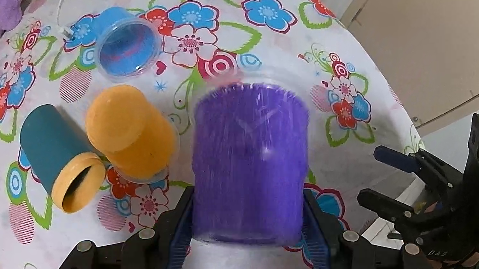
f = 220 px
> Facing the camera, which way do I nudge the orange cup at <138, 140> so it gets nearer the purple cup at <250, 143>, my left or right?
left
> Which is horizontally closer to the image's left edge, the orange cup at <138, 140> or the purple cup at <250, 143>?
the orange cup
